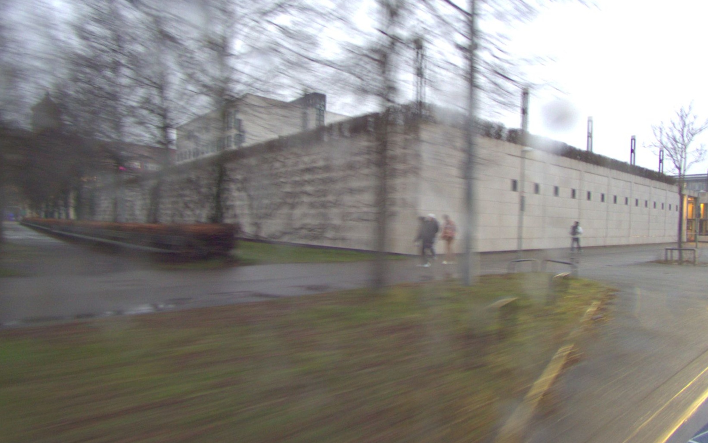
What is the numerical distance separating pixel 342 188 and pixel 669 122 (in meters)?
15.5

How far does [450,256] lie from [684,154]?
12.6 m

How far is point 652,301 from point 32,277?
1290 centimetres

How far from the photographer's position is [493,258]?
17.0m

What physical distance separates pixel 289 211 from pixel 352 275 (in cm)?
1493

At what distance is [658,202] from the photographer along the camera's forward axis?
37267 millimetres

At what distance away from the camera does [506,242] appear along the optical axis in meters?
21.6

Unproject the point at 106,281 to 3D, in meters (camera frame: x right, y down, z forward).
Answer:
(-5.17, 1.21, 9.00)

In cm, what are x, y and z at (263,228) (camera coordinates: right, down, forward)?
(-588, 47, 2794)

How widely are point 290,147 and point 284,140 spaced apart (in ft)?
5.86

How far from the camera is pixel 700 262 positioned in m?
18.0

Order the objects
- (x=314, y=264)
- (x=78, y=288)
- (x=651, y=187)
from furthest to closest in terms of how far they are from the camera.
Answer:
(x=651, y=187), (x=314, y=264), (x=78, y=288)

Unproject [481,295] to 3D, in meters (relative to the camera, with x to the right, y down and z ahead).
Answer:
(2.37, 1.31, 7.83)

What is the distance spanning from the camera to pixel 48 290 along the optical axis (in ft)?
25.5

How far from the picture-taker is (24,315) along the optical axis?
609 cm

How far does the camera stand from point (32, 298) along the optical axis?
23.7 feet

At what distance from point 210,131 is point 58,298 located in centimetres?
790

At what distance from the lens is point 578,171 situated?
88.1 feet

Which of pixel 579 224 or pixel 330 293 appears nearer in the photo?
pixel 330 293

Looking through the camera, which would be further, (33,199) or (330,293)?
(33,199)

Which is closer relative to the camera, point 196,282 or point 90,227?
point 196,282

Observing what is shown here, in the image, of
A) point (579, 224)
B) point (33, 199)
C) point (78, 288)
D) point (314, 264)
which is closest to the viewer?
point (78, 288)

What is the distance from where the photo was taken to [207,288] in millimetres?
8780
